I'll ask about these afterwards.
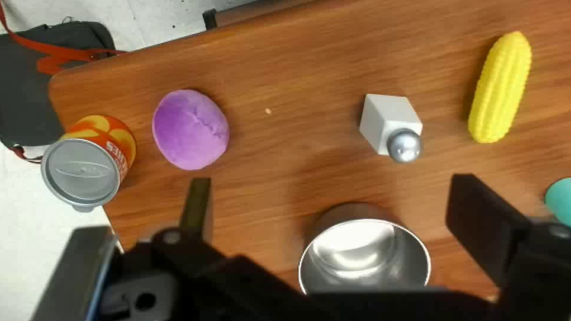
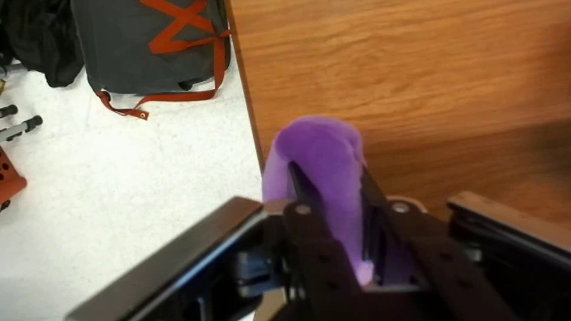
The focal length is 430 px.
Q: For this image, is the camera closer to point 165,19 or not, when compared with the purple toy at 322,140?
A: No.
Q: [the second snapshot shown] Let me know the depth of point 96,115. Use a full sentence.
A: In camera coordinates, point 96,115 has a depth of 1.121 metres.
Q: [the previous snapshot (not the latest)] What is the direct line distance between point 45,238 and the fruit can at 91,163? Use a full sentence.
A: The distance from point 45,238 to the fruit can at 91,163 is 1.155 metres.
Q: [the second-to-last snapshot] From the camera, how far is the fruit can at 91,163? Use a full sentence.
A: The camera's distance to the fruit can at 91,163 comes out to 0.354 metres.
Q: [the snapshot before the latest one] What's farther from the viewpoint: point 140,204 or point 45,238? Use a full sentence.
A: Given point 140,204 and point 45,238, the farther one from the lens is point 45,238.
